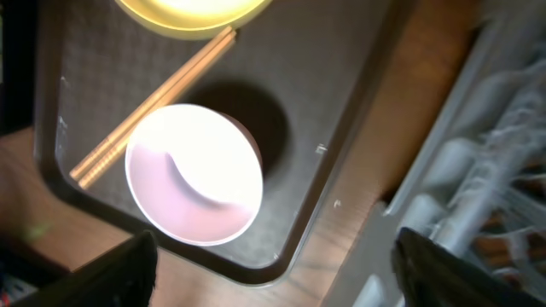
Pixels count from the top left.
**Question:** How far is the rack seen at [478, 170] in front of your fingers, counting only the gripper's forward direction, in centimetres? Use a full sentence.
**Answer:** The along-axis distance from the fingertips to the rack seen at [478, 170] works out to 6.0 cm.

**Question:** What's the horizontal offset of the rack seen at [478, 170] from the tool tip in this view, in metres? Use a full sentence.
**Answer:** The arm's lateral step to align the jaws with the rack seen at [478, 170] is 0.112 m right.

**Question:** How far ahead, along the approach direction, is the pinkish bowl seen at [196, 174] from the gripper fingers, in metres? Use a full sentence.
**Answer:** Only counting the approach direction, the pinkish bowl seen at [196, 174] is forward of the fingertip plane by 0.168 m.

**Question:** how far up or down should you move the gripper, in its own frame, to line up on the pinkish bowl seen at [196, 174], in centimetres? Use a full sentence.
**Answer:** In the gripper's own frame, the vertical correction needed to align with the pinkish bowl seen at [196, 174] is 6.3 cm down.

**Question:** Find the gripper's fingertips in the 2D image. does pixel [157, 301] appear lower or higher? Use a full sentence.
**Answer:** In the 2D image, pixel [157, 301] appears lower than the gripper's fingertips.

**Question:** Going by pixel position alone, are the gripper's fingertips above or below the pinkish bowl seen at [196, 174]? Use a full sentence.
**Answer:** The gripper's fingertips appear below the pinkish bowl seen at [196, 174] in the picture.

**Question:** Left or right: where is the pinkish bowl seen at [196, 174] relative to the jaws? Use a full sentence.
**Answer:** The side of the gripper that the pinkish bowl seen at [196, 174] is on is the left.

